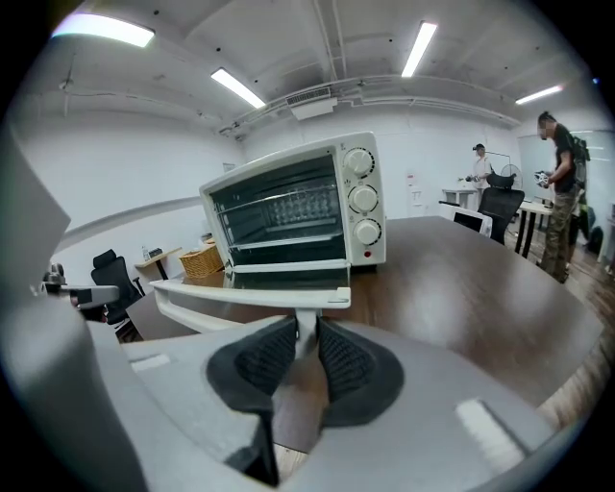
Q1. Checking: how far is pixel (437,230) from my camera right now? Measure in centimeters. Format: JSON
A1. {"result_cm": 43.5}

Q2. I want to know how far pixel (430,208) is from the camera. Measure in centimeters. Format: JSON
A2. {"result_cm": 294.2}

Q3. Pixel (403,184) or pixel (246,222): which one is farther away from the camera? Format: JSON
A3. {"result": "pixel (403,184)"}

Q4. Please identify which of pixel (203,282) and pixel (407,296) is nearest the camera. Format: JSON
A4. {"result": "pixel (407,296)"}

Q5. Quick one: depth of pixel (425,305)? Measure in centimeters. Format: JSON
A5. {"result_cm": 18.0}

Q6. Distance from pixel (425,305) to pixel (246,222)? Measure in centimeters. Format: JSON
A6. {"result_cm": 50.4}

